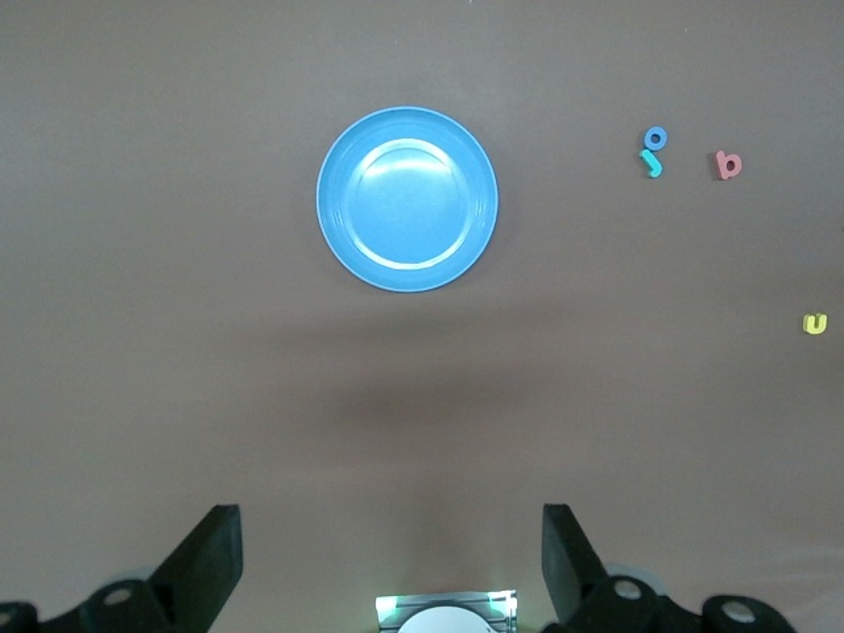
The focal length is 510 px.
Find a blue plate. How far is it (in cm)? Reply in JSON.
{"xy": [405, 185], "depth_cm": 56.9}
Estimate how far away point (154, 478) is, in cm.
64.9
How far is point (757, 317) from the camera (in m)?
0.62
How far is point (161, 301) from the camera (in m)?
0.60
